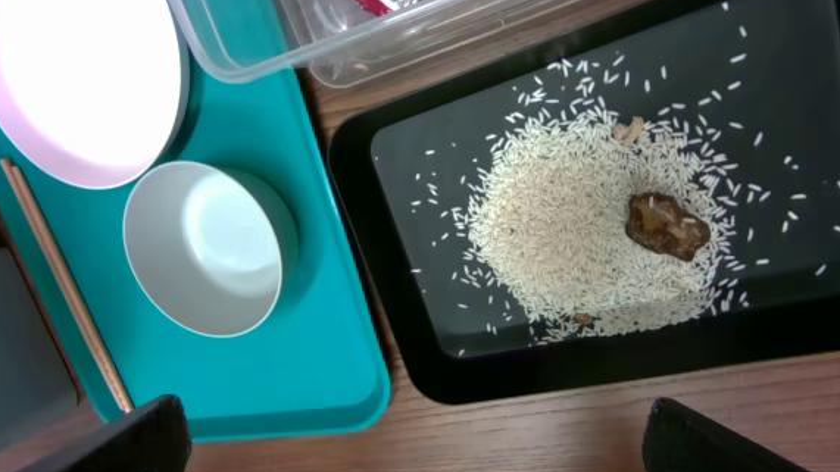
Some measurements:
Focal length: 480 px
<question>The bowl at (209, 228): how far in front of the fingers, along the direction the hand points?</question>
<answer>25.5 centimeters.</answer>
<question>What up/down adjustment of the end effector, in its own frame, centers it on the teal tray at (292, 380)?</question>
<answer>It's 18.5 centimeters down in the gripper's frame.</answer>
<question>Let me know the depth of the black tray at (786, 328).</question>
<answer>It's roughly 25.7 centimeters from the lens.</answer>
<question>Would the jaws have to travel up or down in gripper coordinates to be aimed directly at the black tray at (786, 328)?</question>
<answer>It's down.</answer>
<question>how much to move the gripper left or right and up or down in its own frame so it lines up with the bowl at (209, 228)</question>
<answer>It's 15.3 centimeters left and 6.2 centimeters down.</answer>
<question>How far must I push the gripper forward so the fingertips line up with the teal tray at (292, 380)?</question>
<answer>I'd say 23.2 centimeters.</answer>
